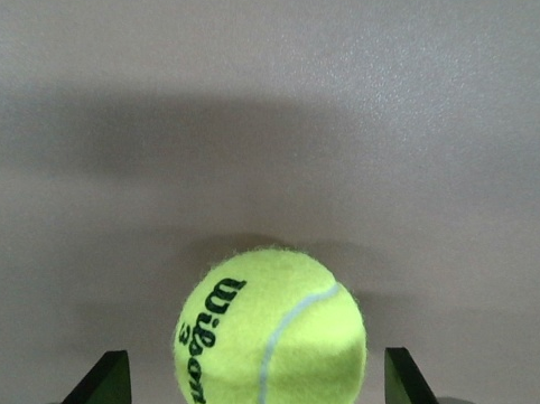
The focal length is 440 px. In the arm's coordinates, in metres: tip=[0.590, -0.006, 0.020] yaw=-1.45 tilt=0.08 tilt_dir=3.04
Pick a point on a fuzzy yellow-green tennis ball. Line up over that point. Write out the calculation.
Fuzzy yellow-green tennis ball: at (269, 340)
Going straight down, the gripper lands at: (257, 357)
Offset right in the image: about 0.006 m
Offset up in the image: about 0.024 m
Image right, in the arm's axes = (cos(yaw), sin(yaw)) = (cos(-1.45), sin(-1.45)) = (0.121, -0.993)
Image up, in the arm's axes = (-sin(yaw), cos(yaw)) = (0.993, 0.121)
Move = offset right * image right + offset up * image up = 0.006 * (0.121, -0.993) + 0.024 * (0.993, 0.121) = (0.025, -0.003) m
Target = tip + move = (0.590, -0.006) + (0.025, -0.003) = (0.615, -0.009) m
Length of the move = sqrt(0.025^2 + (-0.003)^2) = 0.025 m
Lined up before moving (within 0.02 m)? 0.025 >= 0.02, so no
